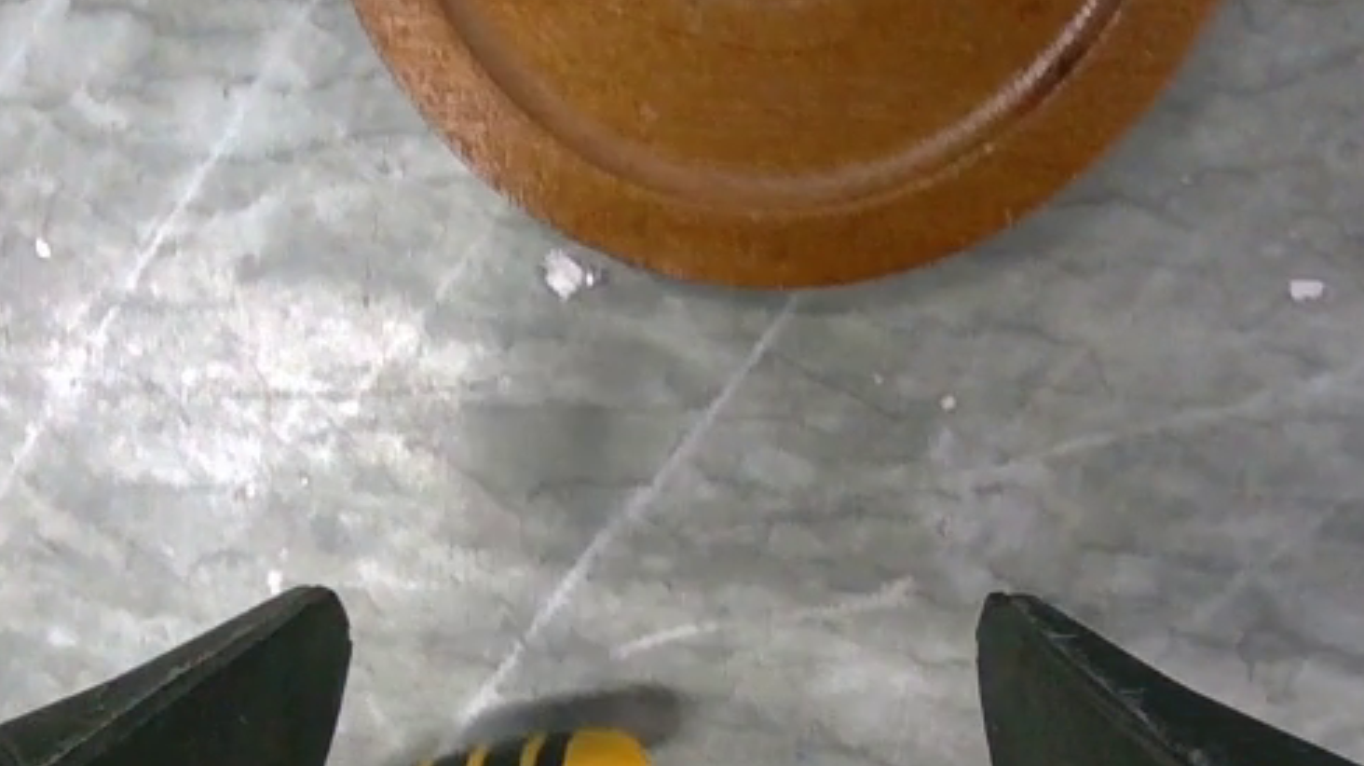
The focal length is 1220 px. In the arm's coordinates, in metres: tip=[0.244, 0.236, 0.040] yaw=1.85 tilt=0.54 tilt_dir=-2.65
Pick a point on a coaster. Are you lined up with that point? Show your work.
Coaster: pixel (778, 29)
Where the gripper would land: (695, 522)
Error right in the image ~ 0.012 m
Error up in the image ~ 0.068 m
Image right, in the arm's axes = (cos(yaw), sin(yaw)) = (cos(1.85), sin(1.85)) = (-0.276, 0.961)
Image up, in the arm's axes = (-sin(yaw), cos(yaw)) = (-0.961, -0.276)
Move = error right * image right + error up * image up = 0.012 * (-0.276, 0.961) + 0.068 * (-0.961, -0.276) = (-0.069, -0.007) m
New position = tip + move = (0.244, 0.236) + (-0.069, -0.007) = (0.175, 0.229) m
Distance to move = sqrt((-0.069)**2 + (-0.007)**2) = 0.069 m
Lined up (within 0.02 m)? 0.069 >= 0.02, so no
